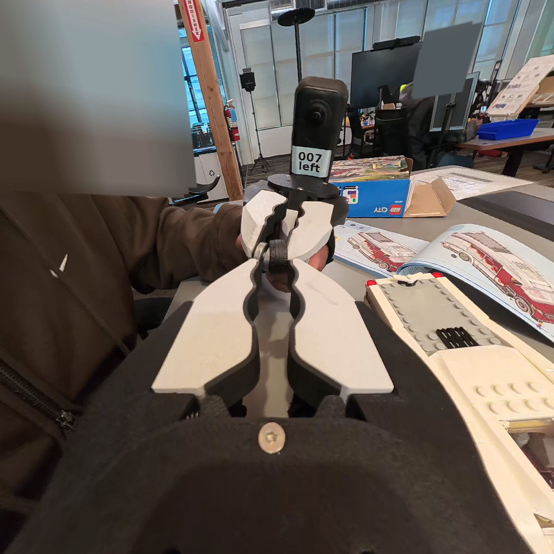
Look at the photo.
Distance to the blue cardboard box at pixel (377,195) exceeds distance to the open instruction booklet at pixel (450,255) by how much? approximately 18.8 centimetres
If you measured straight from the open instruction booklet at pixel (450,255) to the blue cardboard box at pixel (377,195) with a ruler, what would you get? approximately 23.2 centimetres
Need the closer of point (368,370) and point (490,308) to the camera. point (368,370)
